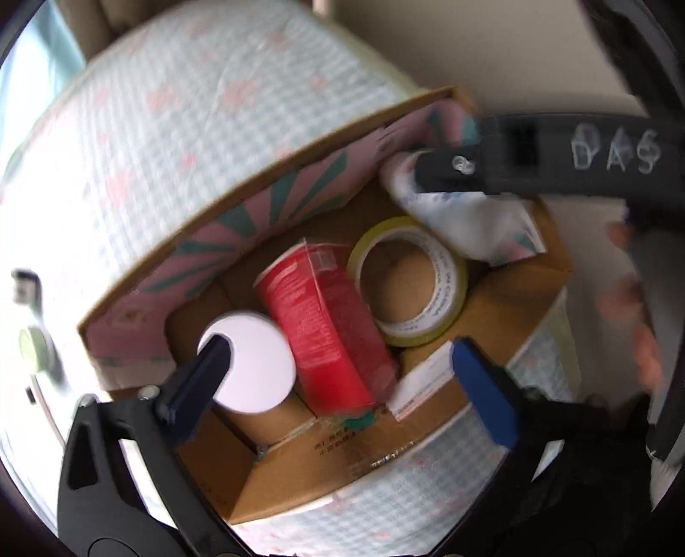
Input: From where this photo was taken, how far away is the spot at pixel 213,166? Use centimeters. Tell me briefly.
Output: The depth of the spot at pixel 213,166 is 22.2 cm.
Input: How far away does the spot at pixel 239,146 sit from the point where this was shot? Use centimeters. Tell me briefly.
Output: The range from the camera to the spot at pixel 239,146 is 22.7 cm.
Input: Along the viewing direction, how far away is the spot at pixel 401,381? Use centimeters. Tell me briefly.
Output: The camera is separated from the spot at pixel 401,381 by 17.1 cm.
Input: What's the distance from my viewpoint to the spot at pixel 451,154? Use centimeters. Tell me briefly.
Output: The z-distance from the camera to the spot at pixel 451,154 is 9.1 cm.
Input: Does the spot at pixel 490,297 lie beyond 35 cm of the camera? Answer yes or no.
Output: no
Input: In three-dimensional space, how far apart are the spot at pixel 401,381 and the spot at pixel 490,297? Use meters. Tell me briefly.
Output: Going straight from the spot at pixel 401,381 to the spot at pixel 490,297 covers 0.097 m.
